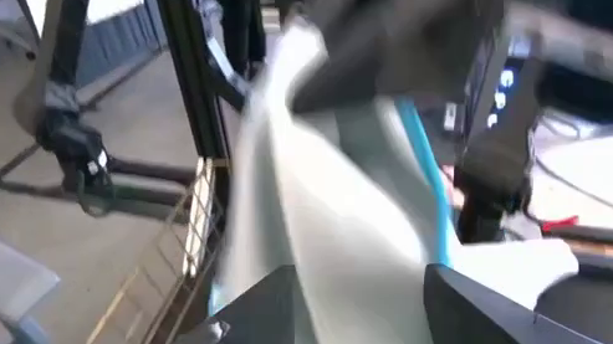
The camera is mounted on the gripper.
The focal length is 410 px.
Input: up/down in my cam frame to face the held towel at (x=347, y=232)
(Use "n/a" if it's out of view.)
Output: Up.
